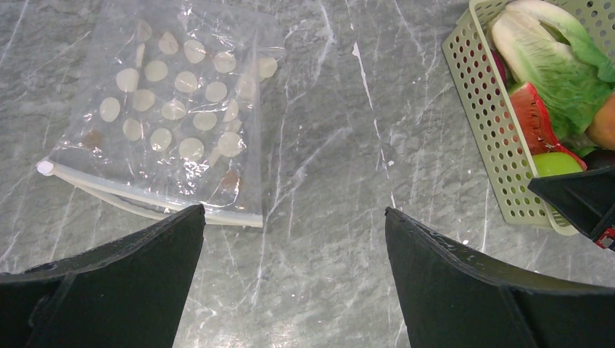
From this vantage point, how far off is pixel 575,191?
roughly 303mm
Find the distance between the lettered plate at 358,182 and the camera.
This photo doesn't show any lettered plate.
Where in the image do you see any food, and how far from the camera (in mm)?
558,65, 368mm
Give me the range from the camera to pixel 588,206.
roughly 293mm
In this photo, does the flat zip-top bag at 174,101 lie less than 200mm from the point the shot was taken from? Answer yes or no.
no
